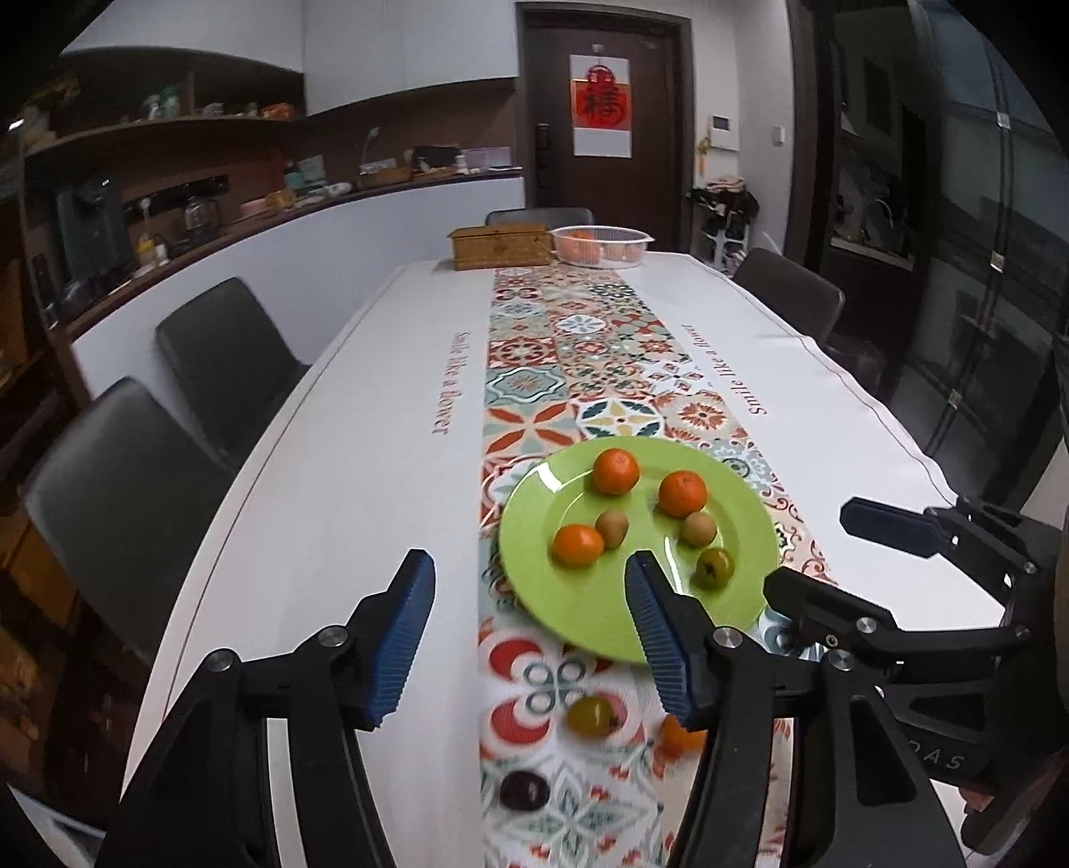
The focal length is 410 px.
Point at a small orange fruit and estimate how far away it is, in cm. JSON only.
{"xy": [681, 495], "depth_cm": 31.4}
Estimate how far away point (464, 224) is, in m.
1.745
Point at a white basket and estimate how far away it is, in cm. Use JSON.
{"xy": [599, 245], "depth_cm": 91.6}
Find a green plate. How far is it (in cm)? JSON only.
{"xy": [580, 604], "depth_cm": 26.7}
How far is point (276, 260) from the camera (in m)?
1.116
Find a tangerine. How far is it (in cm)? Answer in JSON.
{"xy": [576, 543], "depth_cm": 28.8}
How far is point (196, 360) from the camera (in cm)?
71.3
